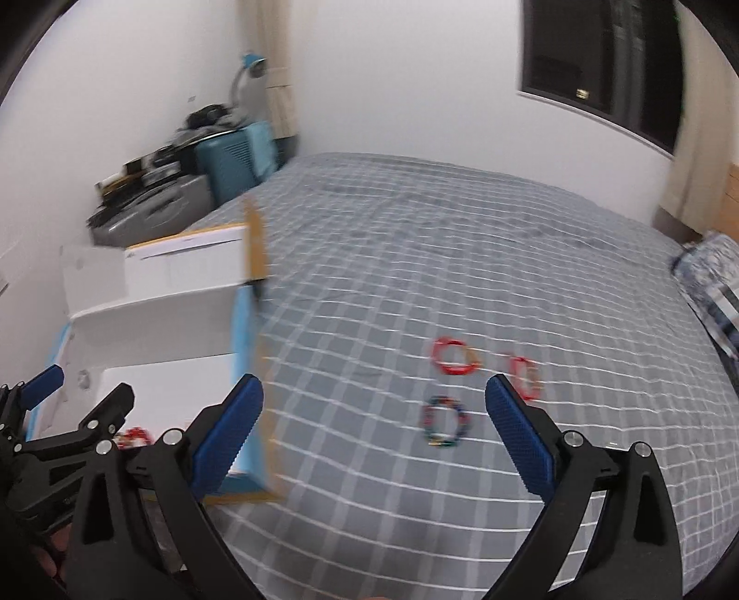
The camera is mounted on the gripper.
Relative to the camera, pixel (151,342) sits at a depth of 32.2 cm.
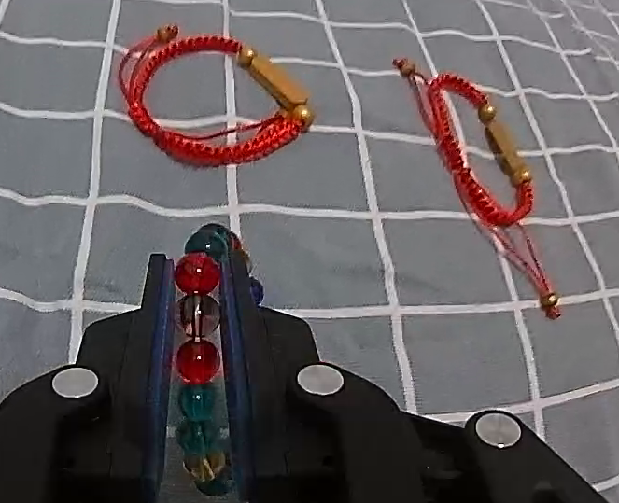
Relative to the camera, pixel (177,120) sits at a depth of 19.8 cm.
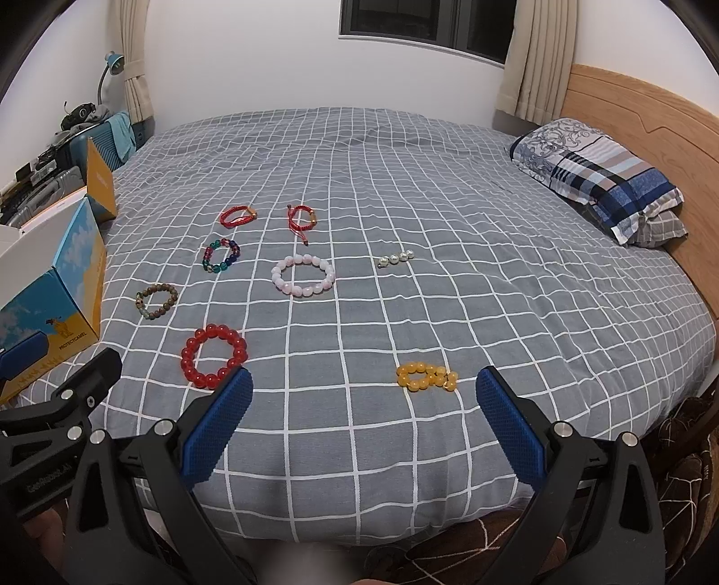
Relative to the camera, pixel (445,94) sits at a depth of 101.0 cm.
